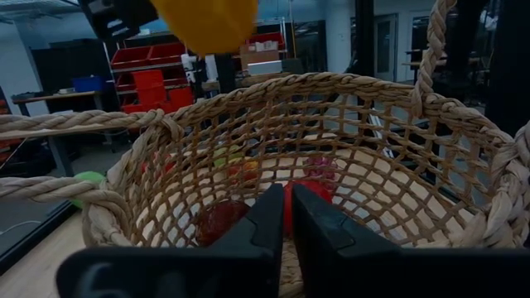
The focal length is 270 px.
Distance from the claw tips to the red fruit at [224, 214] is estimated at 17.5 cm.
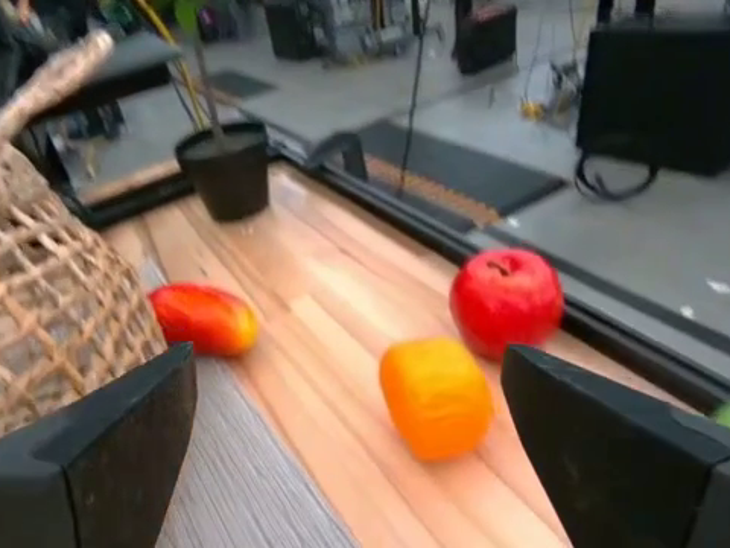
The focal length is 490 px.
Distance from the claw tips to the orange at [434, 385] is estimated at 19.1 cm.
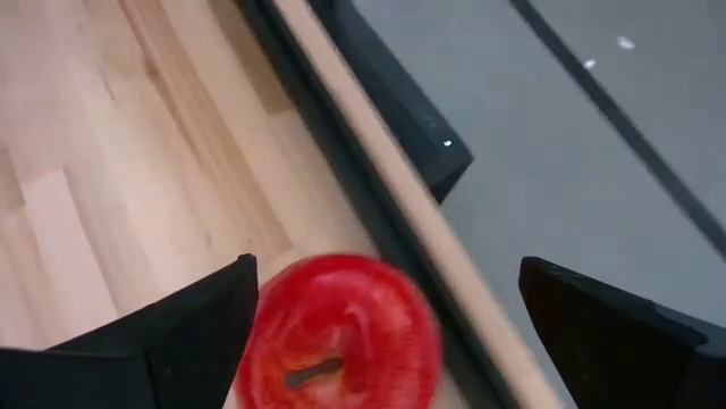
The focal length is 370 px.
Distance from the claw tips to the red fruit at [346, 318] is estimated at 3.0 cm.
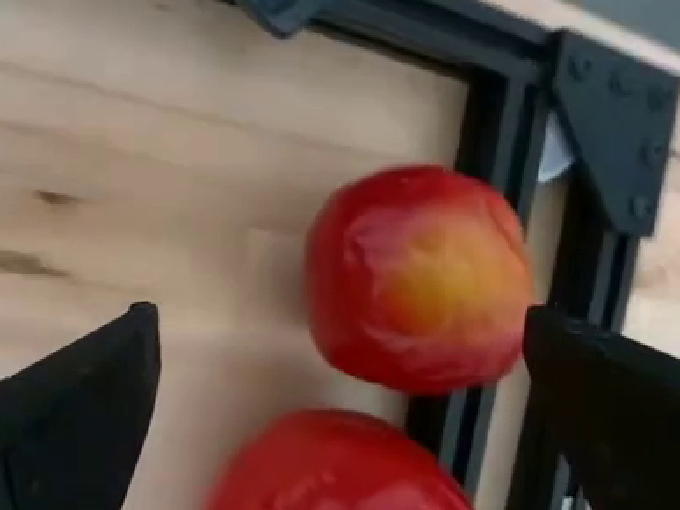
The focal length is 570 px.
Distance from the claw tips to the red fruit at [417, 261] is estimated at 3.7 cm.
